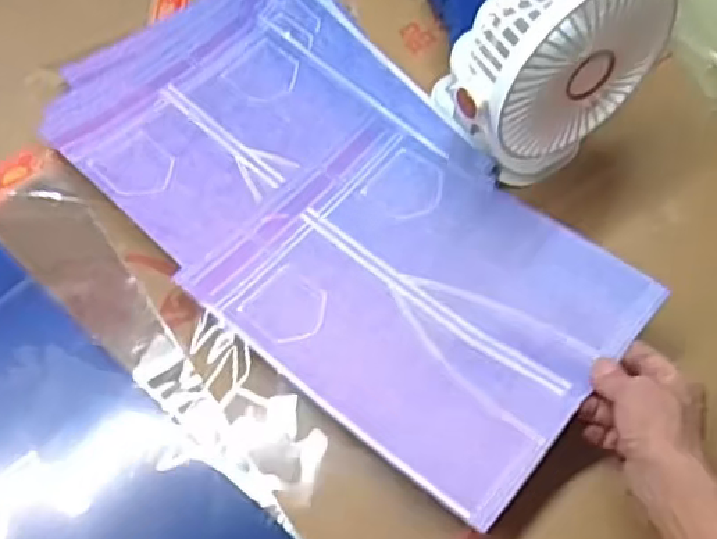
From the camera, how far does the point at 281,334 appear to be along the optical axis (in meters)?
0.610

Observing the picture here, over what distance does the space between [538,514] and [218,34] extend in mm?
467

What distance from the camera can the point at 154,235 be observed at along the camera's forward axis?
641mm

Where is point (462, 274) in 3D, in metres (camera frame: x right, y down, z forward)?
(0.076, 0.004, 0.626)

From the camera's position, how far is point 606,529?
54.4 centimetres

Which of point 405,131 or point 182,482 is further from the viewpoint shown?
point 405,131

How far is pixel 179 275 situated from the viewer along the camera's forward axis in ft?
2.046

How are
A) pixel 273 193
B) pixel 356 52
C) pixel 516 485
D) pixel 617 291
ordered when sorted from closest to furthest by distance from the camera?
1. pixel 516 485
2. pixel 617 291
3. pixel 273 193
4. pixel 356 52

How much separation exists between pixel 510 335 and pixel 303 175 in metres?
0.207

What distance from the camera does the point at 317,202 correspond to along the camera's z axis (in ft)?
2.174

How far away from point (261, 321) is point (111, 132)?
20.0 cm

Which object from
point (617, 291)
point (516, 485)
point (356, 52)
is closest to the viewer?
point (516, 485)

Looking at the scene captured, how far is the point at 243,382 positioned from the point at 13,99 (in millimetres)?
342

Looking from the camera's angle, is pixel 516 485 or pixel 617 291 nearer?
pixel 516 485

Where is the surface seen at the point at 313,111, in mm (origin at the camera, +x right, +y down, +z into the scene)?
(-36, -126, 708)

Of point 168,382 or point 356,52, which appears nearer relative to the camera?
point 168,382

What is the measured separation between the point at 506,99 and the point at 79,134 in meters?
0.332

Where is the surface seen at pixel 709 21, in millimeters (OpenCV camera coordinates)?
(306, -215, 758)

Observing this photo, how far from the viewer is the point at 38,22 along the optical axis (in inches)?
31.51

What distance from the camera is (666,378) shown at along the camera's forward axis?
52.7 cm

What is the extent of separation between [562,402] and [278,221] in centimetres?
24.9

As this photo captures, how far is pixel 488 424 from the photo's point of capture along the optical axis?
55.7 cm

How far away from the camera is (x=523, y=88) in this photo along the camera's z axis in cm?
56.9
